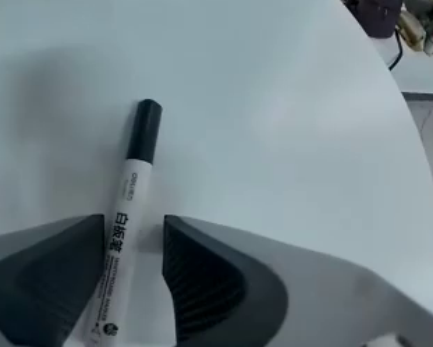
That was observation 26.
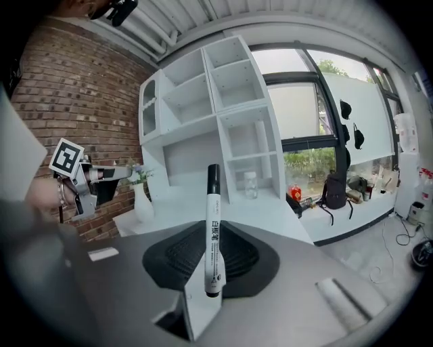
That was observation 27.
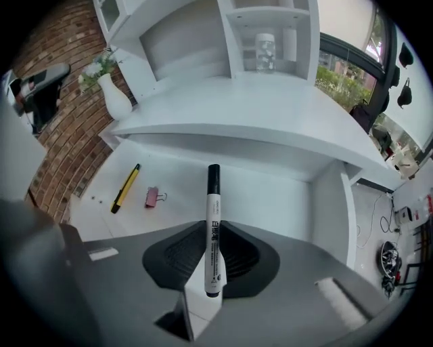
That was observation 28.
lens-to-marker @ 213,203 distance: 10.9 cm
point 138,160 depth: 30.9 cm
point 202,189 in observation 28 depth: 19.1 cm
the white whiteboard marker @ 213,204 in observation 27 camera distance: 10.8 cm
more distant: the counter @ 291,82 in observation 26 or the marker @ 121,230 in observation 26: the counter
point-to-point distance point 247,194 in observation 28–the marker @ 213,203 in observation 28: 8.9 cm
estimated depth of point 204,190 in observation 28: 19.0 cm
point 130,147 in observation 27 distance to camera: 76.6 cm
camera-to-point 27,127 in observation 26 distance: 10.2 cm
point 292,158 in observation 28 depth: 14.2 cm
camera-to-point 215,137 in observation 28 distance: 17.4 cm
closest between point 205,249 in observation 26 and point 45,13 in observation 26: point 205,249 in observation 26
